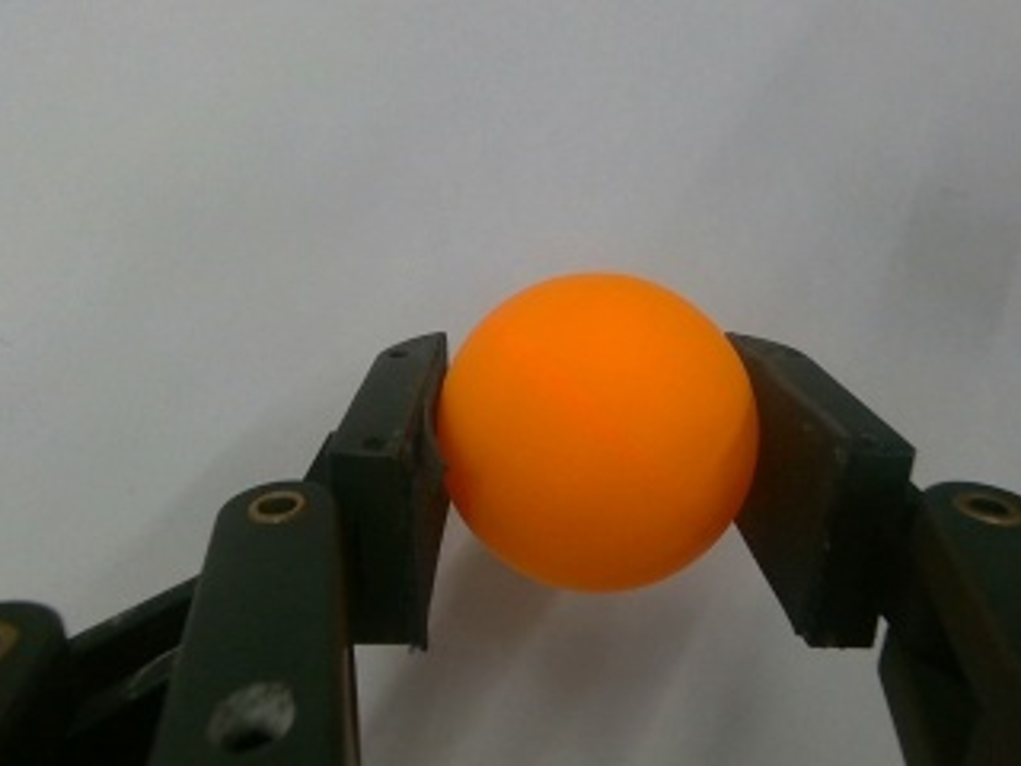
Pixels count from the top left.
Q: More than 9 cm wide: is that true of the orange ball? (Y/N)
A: N.
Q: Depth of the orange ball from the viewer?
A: 8.0 cm.
